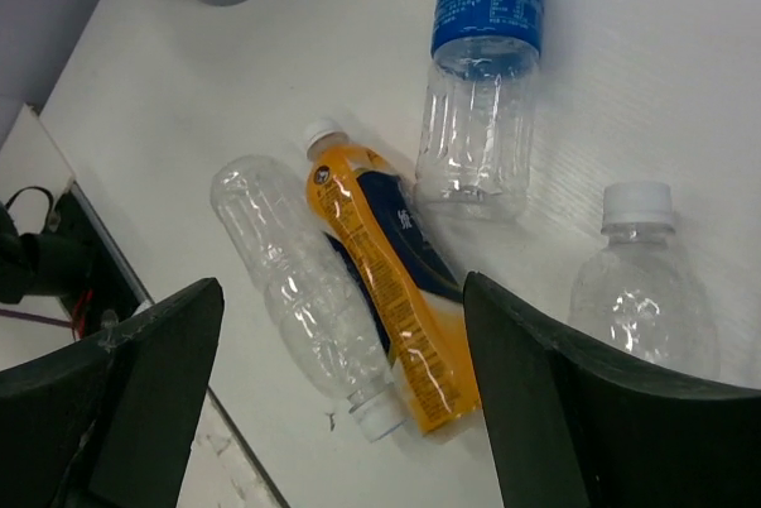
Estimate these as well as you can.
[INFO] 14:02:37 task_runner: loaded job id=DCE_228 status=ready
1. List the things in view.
Clear plastic bottles, an orange-wrapped bottle, a blue-labelled bottle, a white surface, dark gripper fingers and some dark equipment at the left.
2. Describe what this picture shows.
Several plastic bottles lie on a white surface, seen from behind the dark fingers of a gripper.
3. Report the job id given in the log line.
The job id is DCE_228.
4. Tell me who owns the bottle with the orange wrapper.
Can't tell from the photo.
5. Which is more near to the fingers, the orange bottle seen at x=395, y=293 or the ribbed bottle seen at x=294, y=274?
The orange bottle is the closer one.
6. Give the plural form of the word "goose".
The plural of "goose" is "geese".
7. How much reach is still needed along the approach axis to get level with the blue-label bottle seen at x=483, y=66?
It's 172mm.
